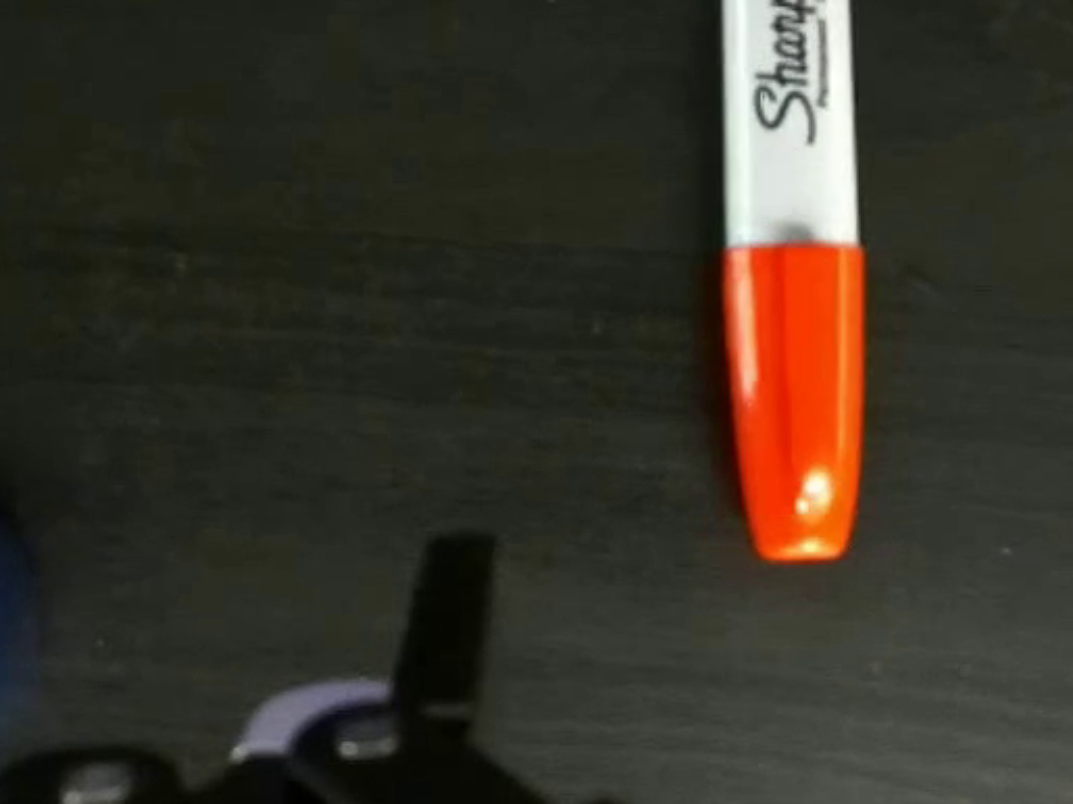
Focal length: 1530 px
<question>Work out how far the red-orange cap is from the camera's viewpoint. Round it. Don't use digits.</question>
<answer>ten inches</answer>
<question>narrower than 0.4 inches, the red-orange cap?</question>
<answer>no</answer>
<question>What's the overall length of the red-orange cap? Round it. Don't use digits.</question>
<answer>two inches</answer>
